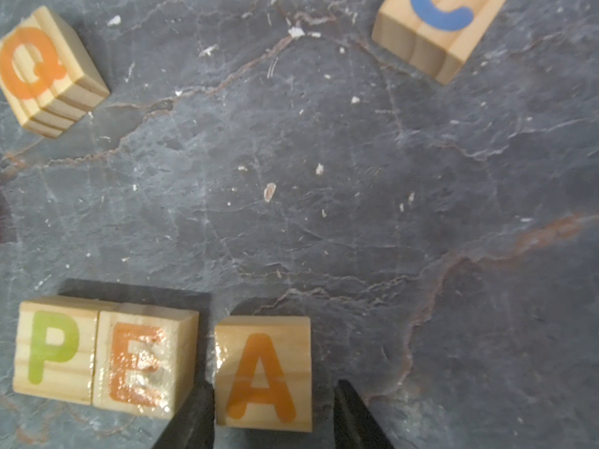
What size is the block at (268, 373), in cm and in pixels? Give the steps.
Real size: about 3.0 cm
Endpoints: (215, 374), (311, 373)
Size in pixels = sqrt((311 - 215)^2 + (374 - 373)^2) = 96 px
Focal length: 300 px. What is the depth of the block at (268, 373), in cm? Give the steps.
Depth = focal length * real size / size in pixels = 300 * 3.0 / 96 = 9.4 cm
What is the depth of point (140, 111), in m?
0.115
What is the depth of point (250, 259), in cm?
10.8
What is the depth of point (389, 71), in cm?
10.4
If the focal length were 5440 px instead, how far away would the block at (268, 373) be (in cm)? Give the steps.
Depth = focal length * real size / size in pixels = 5440 * 3.0 / 96 = 170.0 cm
